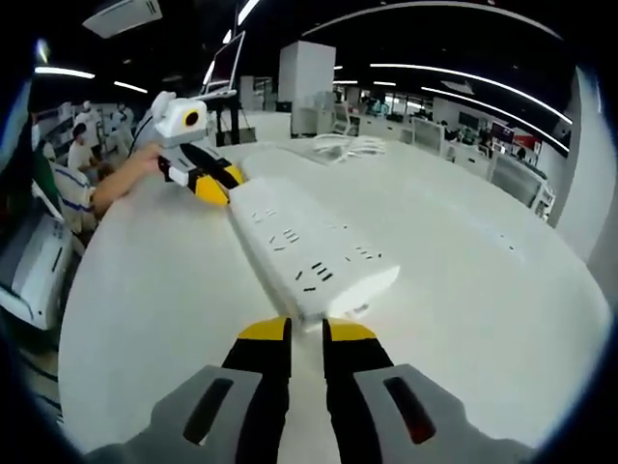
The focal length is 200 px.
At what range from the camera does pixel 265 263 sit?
0.172 metres

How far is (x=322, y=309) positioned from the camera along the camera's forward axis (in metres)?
0.128

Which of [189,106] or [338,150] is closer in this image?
[189,106]

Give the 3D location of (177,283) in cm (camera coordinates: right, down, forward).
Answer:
(-11.9, 4.8, 15.6)

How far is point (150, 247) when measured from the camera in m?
0.186

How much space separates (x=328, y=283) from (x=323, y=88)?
4.939 meters

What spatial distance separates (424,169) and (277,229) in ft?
1.698

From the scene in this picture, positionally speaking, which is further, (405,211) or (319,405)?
(405,211)

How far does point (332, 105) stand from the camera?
3276mm

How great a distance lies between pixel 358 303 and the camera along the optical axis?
0.469 feet

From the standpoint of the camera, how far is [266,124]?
1903 millimetres

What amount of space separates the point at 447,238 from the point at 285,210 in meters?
0.229

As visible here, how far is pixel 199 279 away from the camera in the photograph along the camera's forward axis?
0.538ft

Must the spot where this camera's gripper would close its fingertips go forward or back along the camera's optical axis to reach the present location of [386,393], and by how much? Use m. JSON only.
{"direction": "back", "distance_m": 0.083}

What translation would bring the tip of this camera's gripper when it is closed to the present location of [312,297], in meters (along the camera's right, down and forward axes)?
(-0.008, -0.011, 0.007)

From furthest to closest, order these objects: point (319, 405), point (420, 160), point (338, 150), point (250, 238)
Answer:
point (420, 160), point (338, 150), point (250, 238), point (319, 405)

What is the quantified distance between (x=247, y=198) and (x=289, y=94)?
4.809 meters

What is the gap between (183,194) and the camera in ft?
0.974

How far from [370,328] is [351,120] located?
11.452ft

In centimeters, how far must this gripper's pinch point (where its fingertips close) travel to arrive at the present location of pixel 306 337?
2.6

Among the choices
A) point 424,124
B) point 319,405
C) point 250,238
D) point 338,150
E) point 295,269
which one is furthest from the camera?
point 424,124

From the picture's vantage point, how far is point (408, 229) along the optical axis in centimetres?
25.6

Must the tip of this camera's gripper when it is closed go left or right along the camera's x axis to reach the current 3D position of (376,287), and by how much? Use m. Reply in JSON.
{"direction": "right", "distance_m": 0.042}

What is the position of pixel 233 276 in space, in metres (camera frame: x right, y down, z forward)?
(-0.067, 0.041, 0.173)

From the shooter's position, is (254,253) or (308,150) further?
(308,150)

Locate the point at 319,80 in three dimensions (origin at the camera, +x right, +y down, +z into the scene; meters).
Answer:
(0.266, -3.395, 3.702)

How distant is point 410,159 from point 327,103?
11.738 feet
